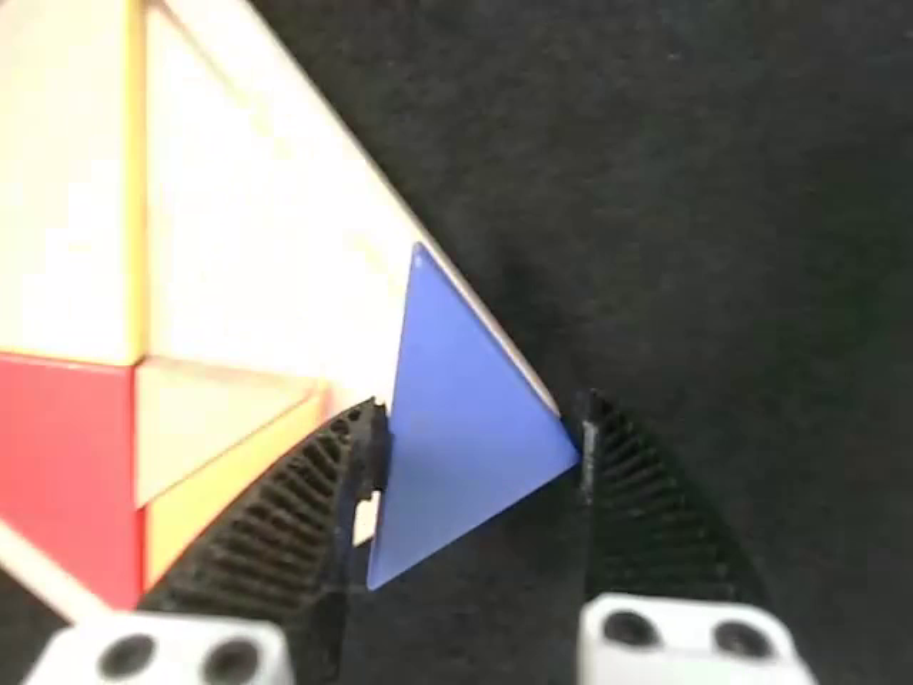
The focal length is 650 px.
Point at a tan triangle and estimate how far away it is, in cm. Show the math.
Location: (197, 410)
Endpoints: (171, 360), (228, 447)
Size in the image = √((228 − 171)² + (447 − 360)²) = 104 px
True size ≈ 2.2 cm
Depth = focal length × true size / size in the image = 650 × 2.2 / 104 = 13.8 cm
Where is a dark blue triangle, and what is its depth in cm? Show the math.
Location: (477, 438)
Endpoints: (391, 416), (569, 441)
Size in the image = √((569 − 391)² + (441 − 416)²) = 180 px
True size ≈ 3.5 cm
Depth = focal length × true size / size in the image = 650 × 3.5 / 180 = 12.6 cm
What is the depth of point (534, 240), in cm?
13.6
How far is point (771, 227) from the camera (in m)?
0.138
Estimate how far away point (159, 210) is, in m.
0.128
